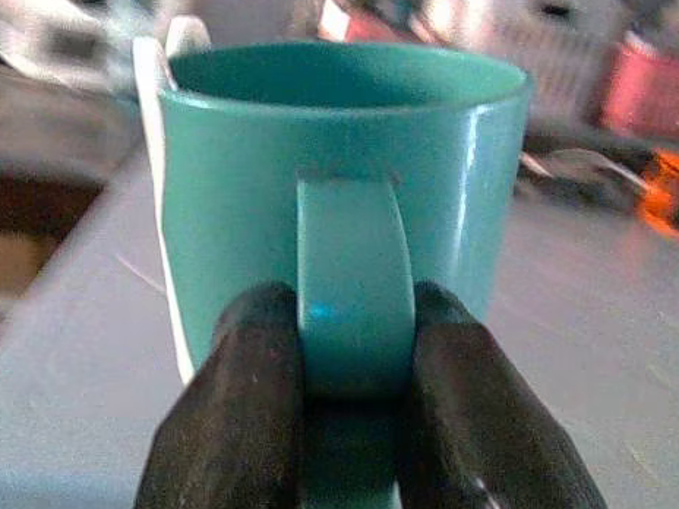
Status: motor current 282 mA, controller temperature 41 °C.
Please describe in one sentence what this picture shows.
Two dark gripper fingers are positioned around the handle of a teal mug on a grey surface, with a blurred, cluttered background.
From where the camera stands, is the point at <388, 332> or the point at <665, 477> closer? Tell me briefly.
Going with the point at <388, 332>.
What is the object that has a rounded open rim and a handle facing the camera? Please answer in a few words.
A mug.
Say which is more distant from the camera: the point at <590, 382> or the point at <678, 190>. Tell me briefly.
The point at <678, 190> is more distant.
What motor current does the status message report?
The reported motor current is 282 mA.
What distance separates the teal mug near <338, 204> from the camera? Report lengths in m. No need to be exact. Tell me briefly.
0.09 meters or so.
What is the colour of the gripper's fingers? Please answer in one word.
Black
